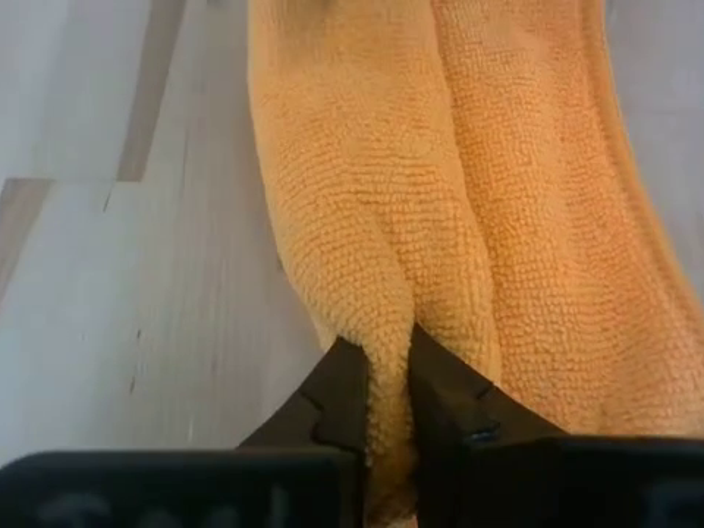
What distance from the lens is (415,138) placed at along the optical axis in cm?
11.2

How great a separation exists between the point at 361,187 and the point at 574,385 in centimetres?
6.4

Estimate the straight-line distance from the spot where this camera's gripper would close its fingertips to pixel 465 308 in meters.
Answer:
0.024

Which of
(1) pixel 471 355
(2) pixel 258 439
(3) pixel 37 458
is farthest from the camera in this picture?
(1) pixel 471 355

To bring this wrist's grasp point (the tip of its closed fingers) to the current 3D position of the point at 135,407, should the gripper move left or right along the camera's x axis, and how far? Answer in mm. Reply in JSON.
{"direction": "left", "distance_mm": 55}

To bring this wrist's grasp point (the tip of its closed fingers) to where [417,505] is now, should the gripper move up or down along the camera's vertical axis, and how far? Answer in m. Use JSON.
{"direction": "down", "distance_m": 0.025}

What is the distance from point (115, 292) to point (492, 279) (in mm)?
91

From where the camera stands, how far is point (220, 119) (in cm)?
13.4

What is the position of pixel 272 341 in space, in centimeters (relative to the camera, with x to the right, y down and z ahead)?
(-1.9, 1.8, 11.3)

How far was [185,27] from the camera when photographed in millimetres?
145

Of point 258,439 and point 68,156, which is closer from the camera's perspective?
point 258,439

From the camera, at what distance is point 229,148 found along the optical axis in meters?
0.132

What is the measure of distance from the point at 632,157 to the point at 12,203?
0.171m

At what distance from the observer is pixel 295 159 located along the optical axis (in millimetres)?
107

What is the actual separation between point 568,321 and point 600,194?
0.040 meters

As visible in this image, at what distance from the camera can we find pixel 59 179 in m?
0.126

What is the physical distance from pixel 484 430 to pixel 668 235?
10.2 cm

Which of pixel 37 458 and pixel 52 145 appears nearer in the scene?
pixel 37 458

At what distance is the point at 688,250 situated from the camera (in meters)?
0.135

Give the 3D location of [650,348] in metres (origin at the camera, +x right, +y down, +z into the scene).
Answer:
(0.067, 0.019, 0.110)

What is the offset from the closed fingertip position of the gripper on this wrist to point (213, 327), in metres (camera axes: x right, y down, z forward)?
(-0.038, -0.003, 0.005)

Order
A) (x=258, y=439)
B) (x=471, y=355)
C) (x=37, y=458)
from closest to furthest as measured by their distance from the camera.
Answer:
(x=37, y=458) < (x=258, y=439) < (x=471, y=355)

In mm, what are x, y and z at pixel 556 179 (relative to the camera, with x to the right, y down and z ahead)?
(54, -22, 128)

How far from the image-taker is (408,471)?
86 millimetres

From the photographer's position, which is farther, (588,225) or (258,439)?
(588,225)

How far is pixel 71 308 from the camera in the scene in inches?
4.52

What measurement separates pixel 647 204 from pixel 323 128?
88 millimetres
